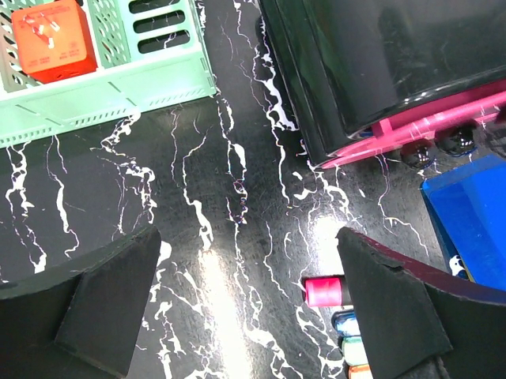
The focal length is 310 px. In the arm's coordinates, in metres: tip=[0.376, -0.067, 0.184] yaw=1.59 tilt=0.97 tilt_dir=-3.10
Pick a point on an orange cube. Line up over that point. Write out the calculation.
Orange cube: pixel (51, 31)
Going straight down, the gripper lands at: (254, 227)
Offset right in the picture ≈ -0.182 m
Offset up in the picture ≈ 0.171 m
Picture right, in the arm's axes = (cos(yaw), sin(yaw)) = (cos(1.59), sin(1.59)) = (-0.019, 1.000)
Picture up, in the arm's axes = (-sin(yaw), cos(yaw)) = (-1.000, -0.019)
Move = offset right × picture right + offset up × picture up = -0.182 × (-0.019, 1.000) + 0.171 × (-1.000, -0.019) = (-0.168, -0.185) m
Target = tip + move = (0.376, -0.067) + (-0.168, -0.185) = (0.208, -0.252) m
Distance to move = √((-0.168)² + (-0.185)²) = 0.250 m
Already lined up (within 0.02 m)? 0.250 ≥ 0.02, so no
